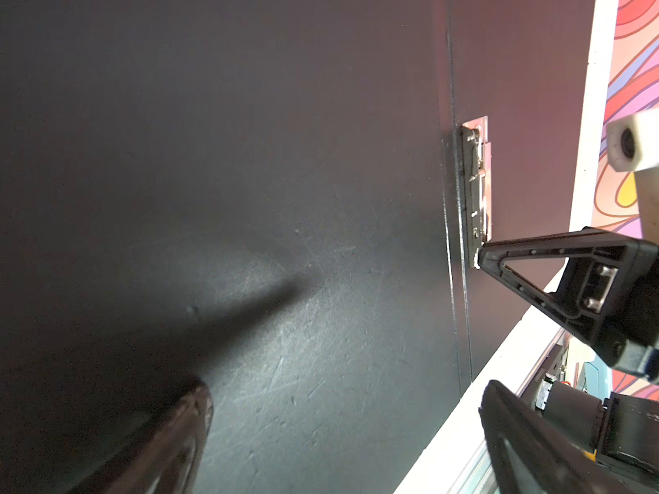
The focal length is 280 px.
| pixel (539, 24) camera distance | 22.1 cm. |
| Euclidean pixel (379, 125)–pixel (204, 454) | 14.3 cm. |
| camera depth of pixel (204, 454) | 10.4 cm. |
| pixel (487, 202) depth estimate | 20.5 cm. |
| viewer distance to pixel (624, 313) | 16.4 cm. |
